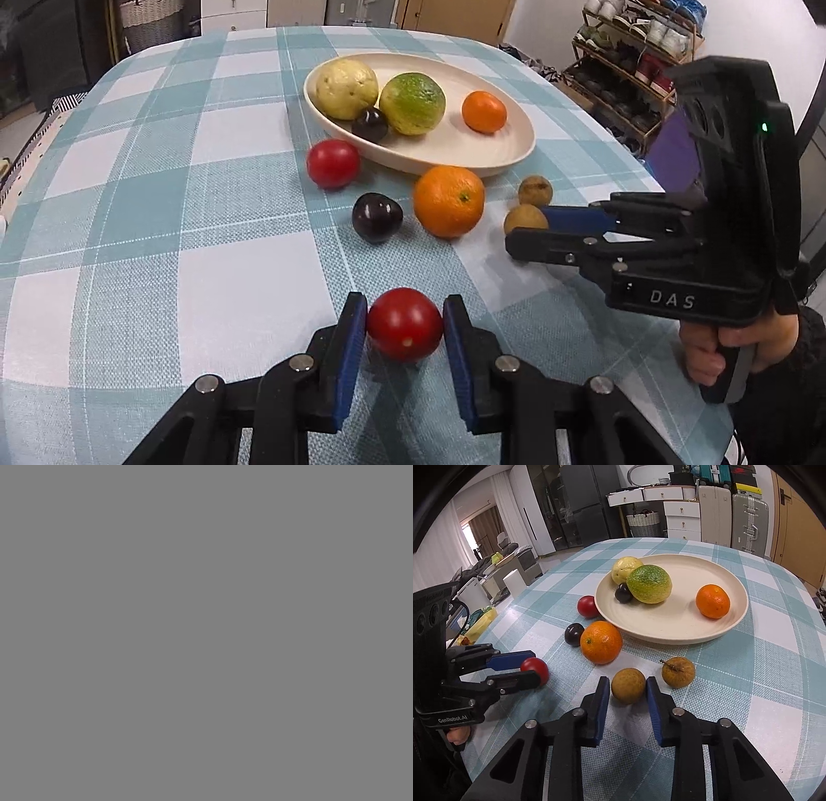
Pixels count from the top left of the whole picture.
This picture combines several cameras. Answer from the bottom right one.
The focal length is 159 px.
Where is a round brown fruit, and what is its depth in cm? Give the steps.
Pixel: (628, 688)
Endpoints: (611, 686), (645, 686)
Size in pixels = 645 − 611 = 34 px
Real size ≈ 2.5 cm
Distance from the camera = focal length × real size / size in pixels = 159 × 2.5 / 34 = 11.7 cm
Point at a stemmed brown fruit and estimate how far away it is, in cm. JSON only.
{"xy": [678, 672], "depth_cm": 11.2}
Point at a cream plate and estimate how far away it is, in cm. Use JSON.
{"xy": [671, 638], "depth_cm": 12.5}
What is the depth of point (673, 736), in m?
0.067
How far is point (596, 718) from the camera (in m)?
0.077
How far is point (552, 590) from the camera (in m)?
0.293
